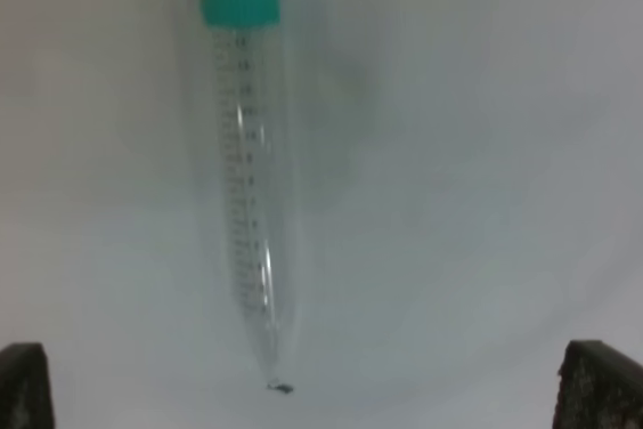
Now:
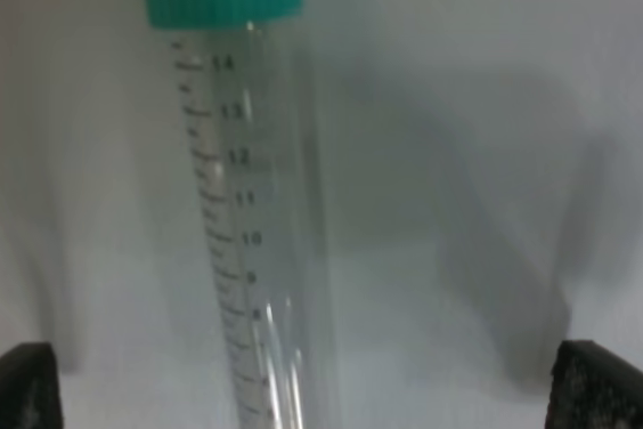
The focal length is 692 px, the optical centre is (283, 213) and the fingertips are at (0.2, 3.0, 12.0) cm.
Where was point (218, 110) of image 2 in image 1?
[237, 68]
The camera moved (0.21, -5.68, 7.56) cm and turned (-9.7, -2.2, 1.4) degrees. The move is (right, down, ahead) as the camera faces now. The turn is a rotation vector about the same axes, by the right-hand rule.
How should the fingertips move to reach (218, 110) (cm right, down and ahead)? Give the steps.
Same point in image 1: (237, 68)
Lens distortion: small
With the camera's turn undone = (237, 68) rotated by (9.7, 2.2, -1.4) degrees = (257, -59)
Parallax in y = -59 - 110 = -169 px
Pixels from centre = -59 - 213 = -272 px
Depth = (focal length × move down - pixels from centre × move ahead) / parallax = (692 × (-5.68) - (-272) × 7.56) / (-169) = (-3930.56 - (-2056.32)) / (-169) = -1874.24 / (-169) = 11.1 cm
Right of the camera = (x - centre x) × depth / focal length = (218 - 283) × 11.1 / 692 = -1.0 cm
Down from the camera = (y - centre y) × depth / focal length = (110 - 213) × 11.1 / 692 = -1.7 cm
Offset = (right, down, depth) - fingertips = (-1.0, -1.7, 11.1) - (0.2, 3.0, 12.0) = (-1.2, -4.7, -0.9) cm
Between the fingers? no
